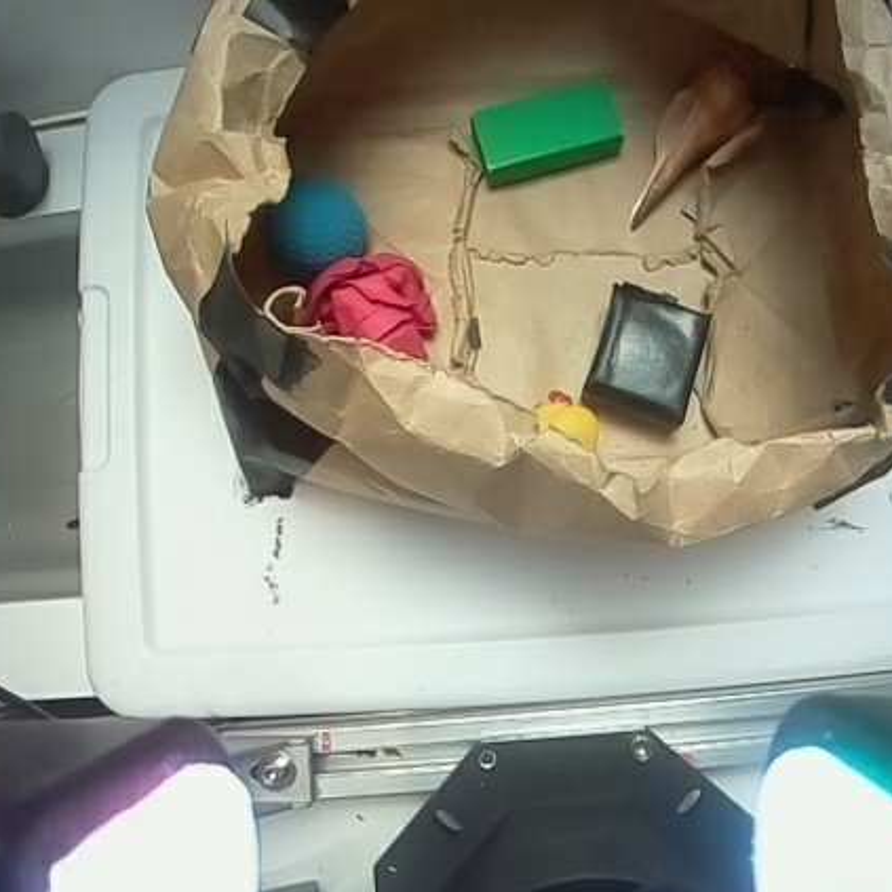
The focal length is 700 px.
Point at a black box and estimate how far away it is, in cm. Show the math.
Position in the image: (652, 355)
Opposite edges: (629, 417), (666, 296)
Apparent span = √((666 − 629)² + (417 − 296)²) = 127 px
True span ≈ 5.1 cm
Distance = focal length × true span / apparent span = 700 × 5.1 / 127 = 28.1 cm
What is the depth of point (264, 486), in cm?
30.2
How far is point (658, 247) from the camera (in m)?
0.30
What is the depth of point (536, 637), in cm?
29.1
